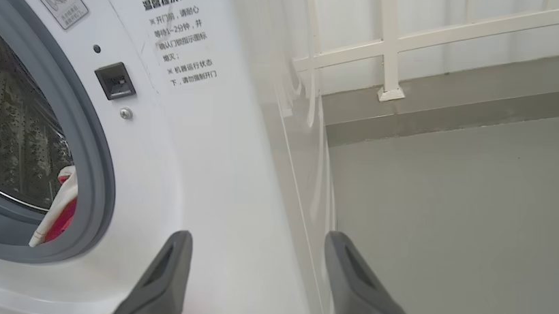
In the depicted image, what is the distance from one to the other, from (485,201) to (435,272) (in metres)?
0.216

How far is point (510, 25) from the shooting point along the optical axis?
2.766ft

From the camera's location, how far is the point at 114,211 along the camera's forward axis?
0.271 metres

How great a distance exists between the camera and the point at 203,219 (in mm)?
235

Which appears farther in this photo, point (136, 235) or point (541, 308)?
point (541, 308)

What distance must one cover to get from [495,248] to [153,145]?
0.586 meters

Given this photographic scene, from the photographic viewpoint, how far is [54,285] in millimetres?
341

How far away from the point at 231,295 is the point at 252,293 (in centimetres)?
2.1

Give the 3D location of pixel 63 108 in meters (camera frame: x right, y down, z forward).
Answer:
(-0.149, -0.034, 0.219)

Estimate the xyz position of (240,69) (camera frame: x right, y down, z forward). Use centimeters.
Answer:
(-2.1, -4.6, 17.9)

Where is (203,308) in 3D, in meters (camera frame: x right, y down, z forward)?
(-0.070, 0.140, 0.291)

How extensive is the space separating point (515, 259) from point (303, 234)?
1.530ft

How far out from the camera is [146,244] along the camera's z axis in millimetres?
284

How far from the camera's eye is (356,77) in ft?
3.117

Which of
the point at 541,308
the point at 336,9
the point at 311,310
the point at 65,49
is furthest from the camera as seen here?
the point at 336,9

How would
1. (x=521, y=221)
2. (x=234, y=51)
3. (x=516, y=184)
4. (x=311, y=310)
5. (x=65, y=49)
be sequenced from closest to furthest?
(x=234, y=51)
(x=65, y=49)
(x=311, y=310)
(x=521, y=221)
(x=516, y=184)

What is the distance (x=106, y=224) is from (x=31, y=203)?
0.199 metres

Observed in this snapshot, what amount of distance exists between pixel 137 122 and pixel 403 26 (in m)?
0.821

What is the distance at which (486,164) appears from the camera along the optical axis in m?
0.770

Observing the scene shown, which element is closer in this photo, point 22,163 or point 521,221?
point 22,163

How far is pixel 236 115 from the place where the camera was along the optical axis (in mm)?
192

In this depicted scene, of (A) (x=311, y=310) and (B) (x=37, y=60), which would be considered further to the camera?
(A) (x=311, y=310)

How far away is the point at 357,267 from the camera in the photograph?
0.082 m
